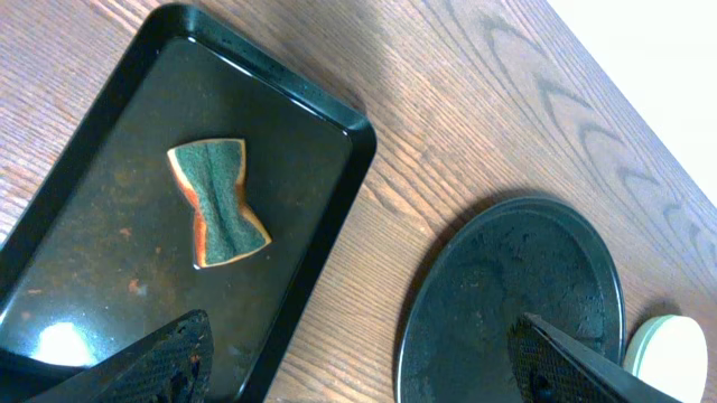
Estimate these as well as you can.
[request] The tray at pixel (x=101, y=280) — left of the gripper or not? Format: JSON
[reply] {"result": true}
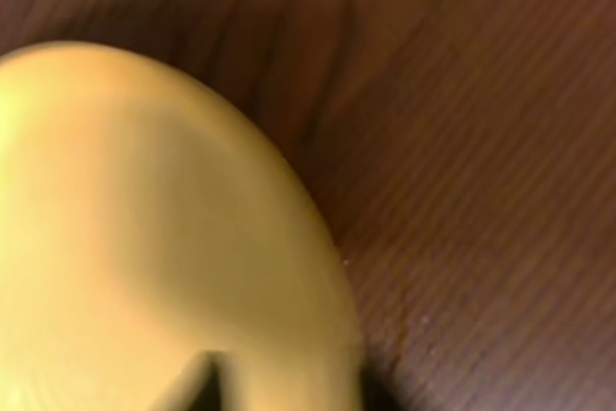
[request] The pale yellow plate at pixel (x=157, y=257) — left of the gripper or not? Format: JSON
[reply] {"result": true}
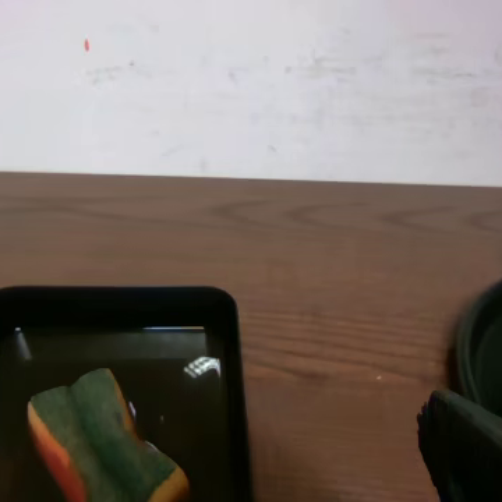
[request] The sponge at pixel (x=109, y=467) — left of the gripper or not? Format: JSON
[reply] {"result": true}
